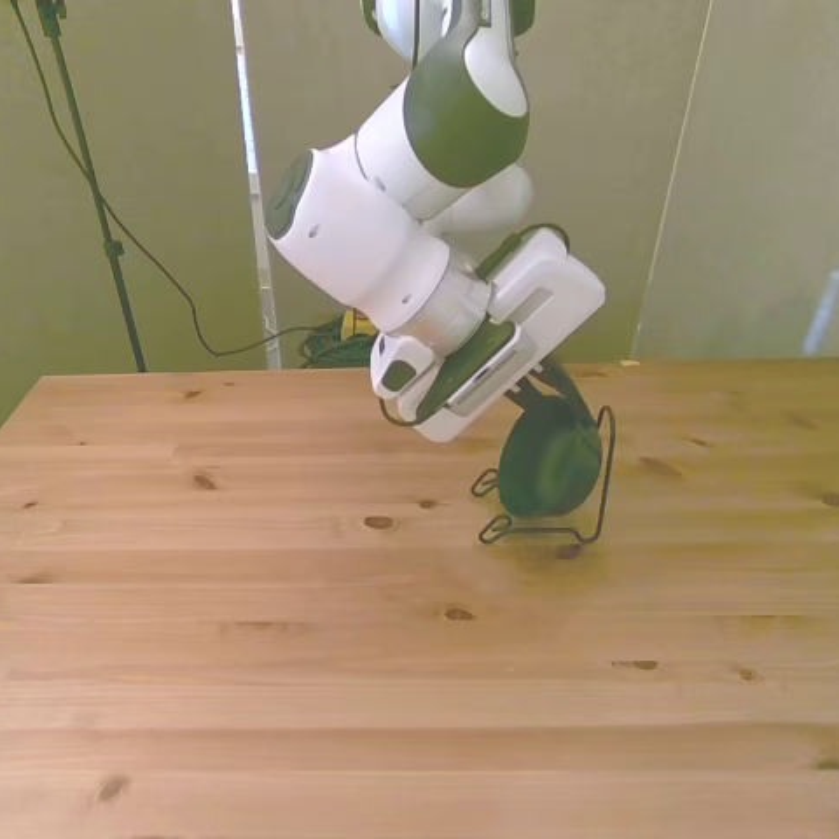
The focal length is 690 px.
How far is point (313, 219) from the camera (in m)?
0.487
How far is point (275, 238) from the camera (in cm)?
51.3
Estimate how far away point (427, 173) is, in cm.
50.9
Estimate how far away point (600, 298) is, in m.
0.547
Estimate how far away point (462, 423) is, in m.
0.621
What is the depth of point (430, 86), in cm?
47.1
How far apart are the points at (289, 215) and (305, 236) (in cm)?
1.8
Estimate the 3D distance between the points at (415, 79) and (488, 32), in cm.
7.9
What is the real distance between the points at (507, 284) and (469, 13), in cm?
20.1
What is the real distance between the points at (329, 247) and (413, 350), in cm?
11.0
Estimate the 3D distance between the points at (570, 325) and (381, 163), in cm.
19.9
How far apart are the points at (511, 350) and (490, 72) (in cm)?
21.1
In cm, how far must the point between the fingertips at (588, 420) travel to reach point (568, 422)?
2.5
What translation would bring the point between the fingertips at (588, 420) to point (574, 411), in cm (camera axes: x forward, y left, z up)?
-1.9, 1.9, 0.8
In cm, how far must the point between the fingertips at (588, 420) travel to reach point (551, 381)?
6.8
